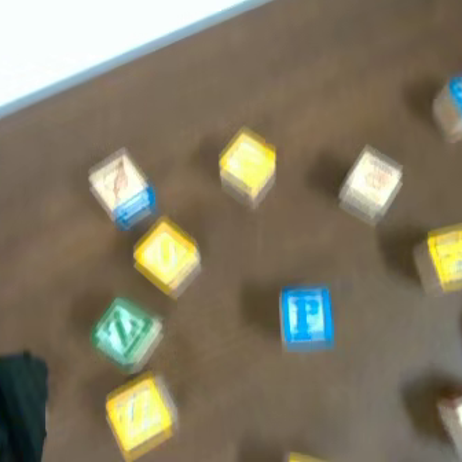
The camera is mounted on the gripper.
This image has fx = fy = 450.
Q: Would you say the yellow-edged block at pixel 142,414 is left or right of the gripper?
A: Left
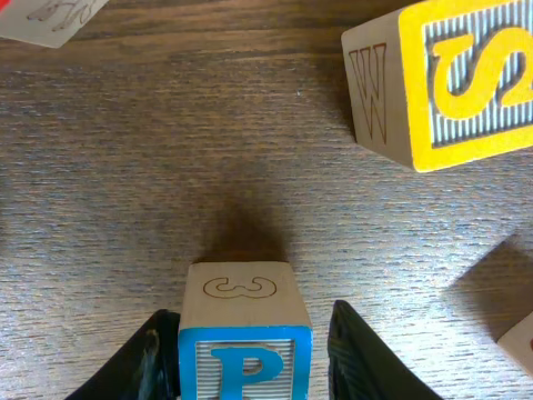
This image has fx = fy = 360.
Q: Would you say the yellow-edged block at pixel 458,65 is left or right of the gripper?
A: Right
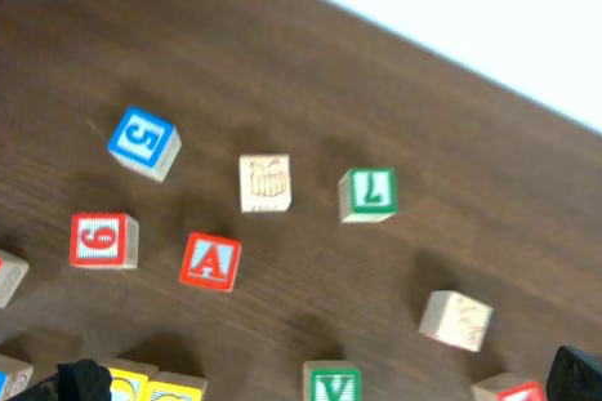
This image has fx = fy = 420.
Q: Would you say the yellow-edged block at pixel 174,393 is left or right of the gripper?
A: Left
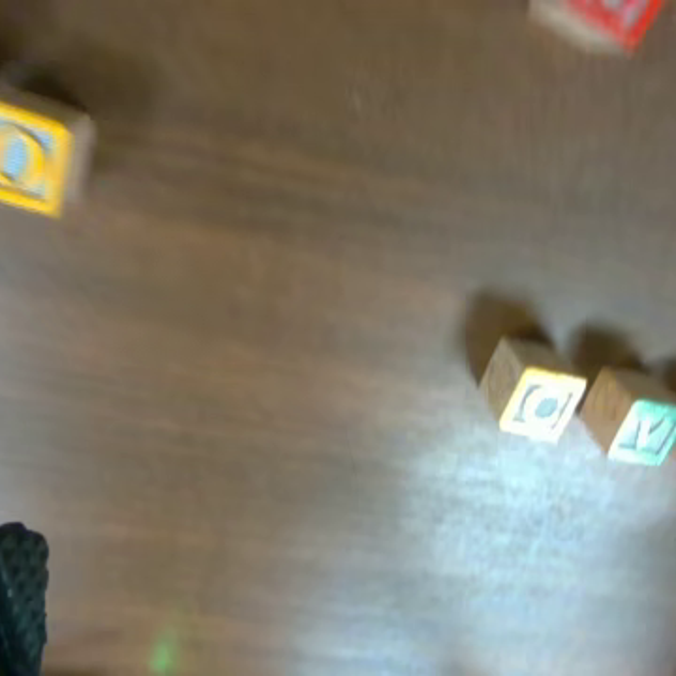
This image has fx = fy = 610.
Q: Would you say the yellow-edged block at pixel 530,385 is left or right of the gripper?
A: Right
